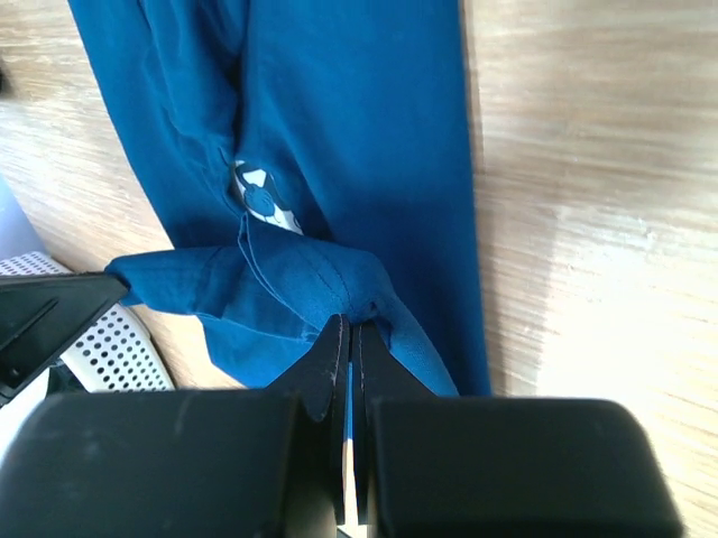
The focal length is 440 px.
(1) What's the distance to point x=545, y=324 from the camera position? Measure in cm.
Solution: 17.9
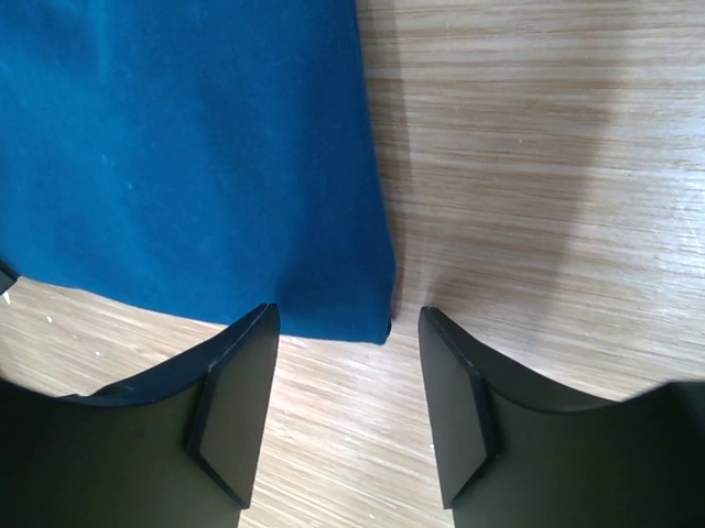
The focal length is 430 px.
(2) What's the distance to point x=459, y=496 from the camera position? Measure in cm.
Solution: 9.0
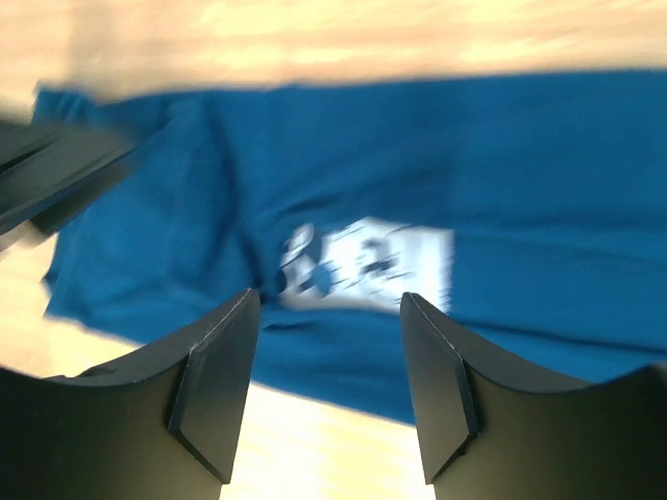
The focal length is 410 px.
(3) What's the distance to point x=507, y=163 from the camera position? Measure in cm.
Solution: 23.4
